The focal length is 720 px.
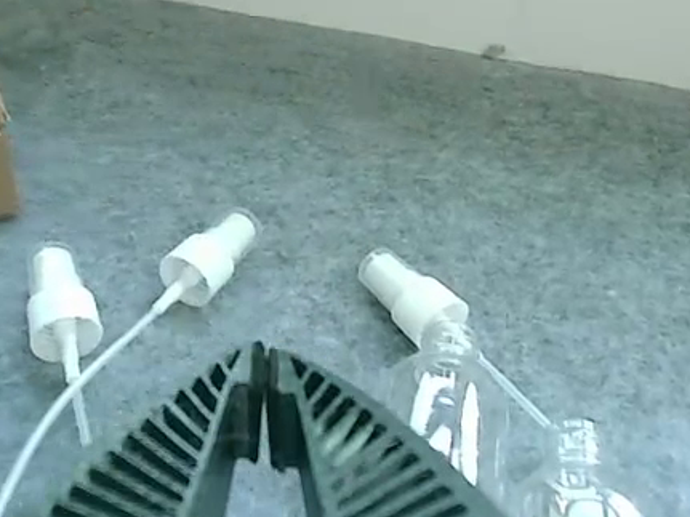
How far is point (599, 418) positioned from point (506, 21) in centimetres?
26.5

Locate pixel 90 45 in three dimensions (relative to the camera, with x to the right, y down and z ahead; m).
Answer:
(-0.148, -0.123, 0.409)

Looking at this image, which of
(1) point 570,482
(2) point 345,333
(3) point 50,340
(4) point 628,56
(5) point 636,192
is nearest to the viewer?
(1) point 570,482

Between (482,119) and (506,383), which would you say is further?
(482,119)

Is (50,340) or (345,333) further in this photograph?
(345,333)

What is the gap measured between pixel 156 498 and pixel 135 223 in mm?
223

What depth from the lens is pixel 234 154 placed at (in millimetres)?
343

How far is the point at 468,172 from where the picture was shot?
35.1cm

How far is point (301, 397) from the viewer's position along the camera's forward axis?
0.115 meters

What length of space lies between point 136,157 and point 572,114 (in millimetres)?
234

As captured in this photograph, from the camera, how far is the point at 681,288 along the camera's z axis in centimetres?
30.3

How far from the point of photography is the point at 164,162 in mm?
333

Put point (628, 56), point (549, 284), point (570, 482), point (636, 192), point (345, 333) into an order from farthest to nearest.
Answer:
point (628, 56) → point (636, 192) → point (549, 284) → point (345, 333) → point (570, 482)

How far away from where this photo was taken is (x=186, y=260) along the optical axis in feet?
0.845

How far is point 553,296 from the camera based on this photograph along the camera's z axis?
293 mm

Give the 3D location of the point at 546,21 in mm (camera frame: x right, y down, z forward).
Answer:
(119, -140, 426)

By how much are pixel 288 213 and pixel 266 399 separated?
0.194 meters

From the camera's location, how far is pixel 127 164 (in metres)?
0.330

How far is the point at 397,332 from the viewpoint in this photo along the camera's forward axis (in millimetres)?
270

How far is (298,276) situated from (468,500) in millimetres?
201

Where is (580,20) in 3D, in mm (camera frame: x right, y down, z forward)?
(137, -139, 421)

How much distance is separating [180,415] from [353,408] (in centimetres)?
2.6
